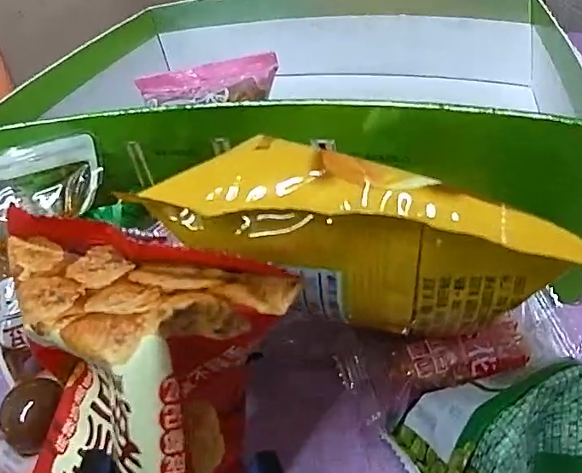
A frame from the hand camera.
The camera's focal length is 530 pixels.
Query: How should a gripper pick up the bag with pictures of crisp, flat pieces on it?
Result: Pinch it gently by its sealed edge so the contents don't get crushed.
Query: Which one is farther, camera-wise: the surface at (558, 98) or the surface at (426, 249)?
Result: The surface at (558, 98), I'd say.
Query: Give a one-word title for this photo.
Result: Snacks
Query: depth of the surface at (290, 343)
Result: Roughly 6.7 in.
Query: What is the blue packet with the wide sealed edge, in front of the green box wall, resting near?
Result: That packet is yellow, not blue.
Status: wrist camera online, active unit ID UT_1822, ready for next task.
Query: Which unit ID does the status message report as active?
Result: UT_1822
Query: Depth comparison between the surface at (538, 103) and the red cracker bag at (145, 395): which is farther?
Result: Probably the surface at (538, 103).
